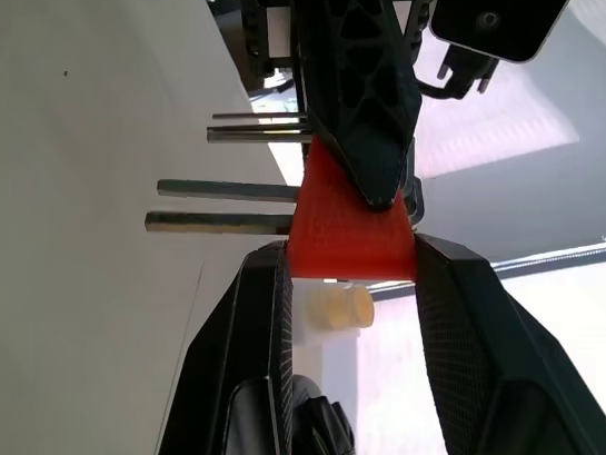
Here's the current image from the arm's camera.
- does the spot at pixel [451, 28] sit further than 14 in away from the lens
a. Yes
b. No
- b
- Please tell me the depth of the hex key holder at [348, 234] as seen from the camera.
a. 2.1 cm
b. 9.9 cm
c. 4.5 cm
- b
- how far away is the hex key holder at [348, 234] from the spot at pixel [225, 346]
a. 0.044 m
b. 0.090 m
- a
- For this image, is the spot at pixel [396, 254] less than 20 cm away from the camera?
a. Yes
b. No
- a
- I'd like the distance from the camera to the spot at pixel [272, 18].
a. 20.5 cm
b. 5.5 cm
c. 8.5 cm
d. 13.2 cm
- d
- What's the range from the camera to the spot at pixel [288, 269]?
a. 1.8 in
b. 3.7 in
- b
